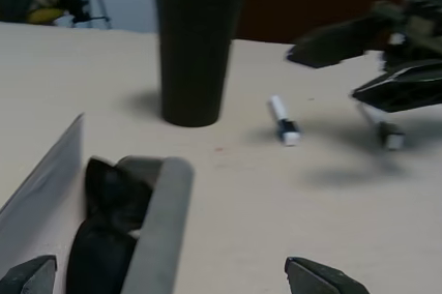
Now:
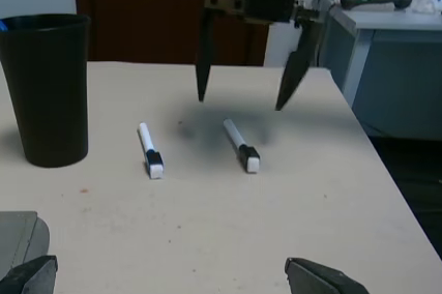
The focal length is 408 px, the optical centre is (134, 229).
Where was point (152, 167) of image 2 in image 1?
[287, 134]
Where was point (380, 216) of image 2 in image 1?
out of view
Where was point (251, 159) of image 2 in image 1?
[391, 136]
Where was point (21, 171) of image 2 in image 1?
[156, 128]
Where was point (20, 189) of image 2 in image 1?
[157, 143]
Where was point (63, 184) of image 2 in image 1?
[198, 142]
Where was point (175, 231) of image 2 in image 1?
[312, 193]
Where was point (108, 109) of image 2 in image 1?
[236, 81]
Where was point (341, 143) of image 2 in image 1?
out of view
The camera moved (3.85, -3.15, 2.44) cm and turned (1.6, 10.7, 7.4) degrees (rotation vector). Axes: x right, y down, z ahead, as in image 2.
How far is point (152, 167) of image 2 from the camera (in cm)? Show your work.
Match in image 1: (287, 134)
Lens distortion: small
Corrected for the turn = (287, 134) rotated by (-1.6, -10.7, -7.4) degrees = (193, 137)
Parallax in x = 193 - 152 = 41 px
Pixels from centre = 193 - 134 = 59 px
Depth = (focal length * move right - pixels from centre * move ahead) / parallax = (408 * 3.85 - 59 * 2.44) / 41 = (1570.8 - 143.96) / 41 = 1426.84 / 41 = 34.8 cm
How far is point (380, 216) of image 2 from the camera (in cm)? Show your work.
Match in image 1: out of view, so can't triangulate
Depth by eye: about 29.0 cm
